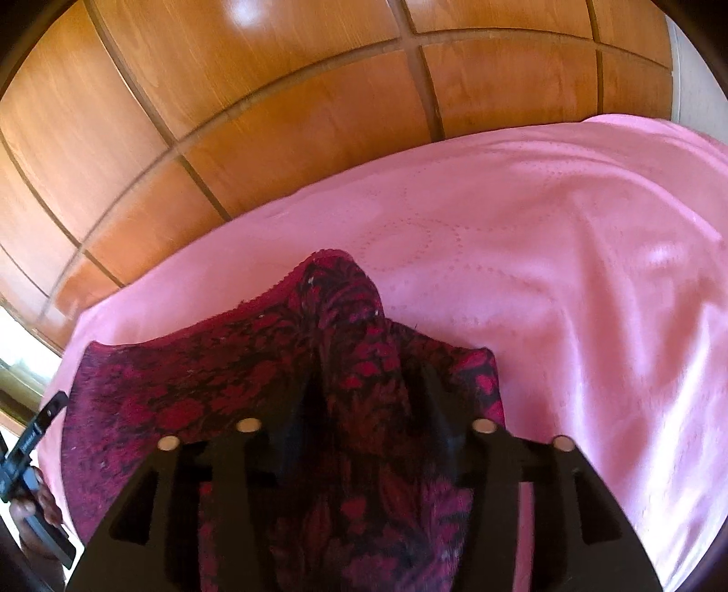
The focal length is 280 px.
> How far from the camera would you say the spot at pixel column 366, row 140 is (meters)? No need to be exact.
Approx. 0.38 meters
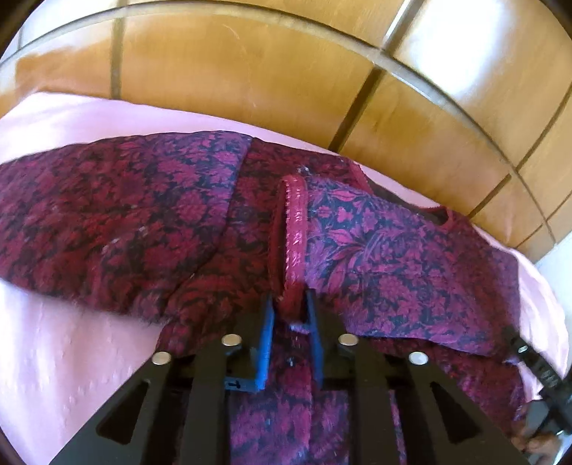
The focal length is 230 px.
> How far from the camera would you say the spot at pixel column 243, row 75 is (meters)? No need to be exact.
Approx. 0.25 meters
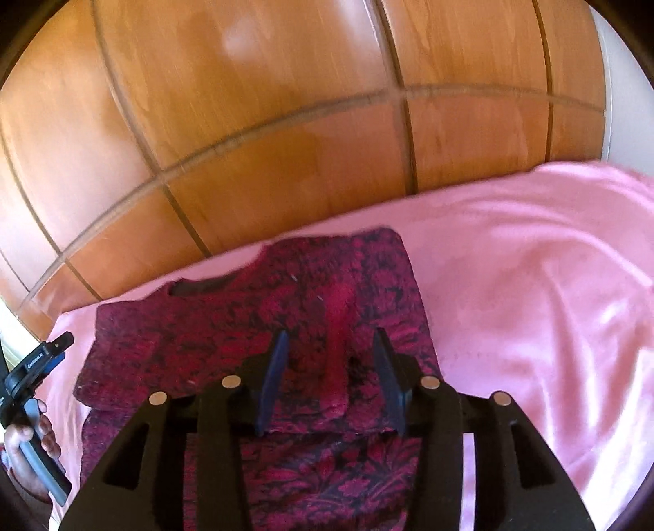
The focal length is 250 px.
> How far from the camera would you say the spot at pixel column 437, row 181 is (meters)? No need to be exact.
Approx. 0.38 meters
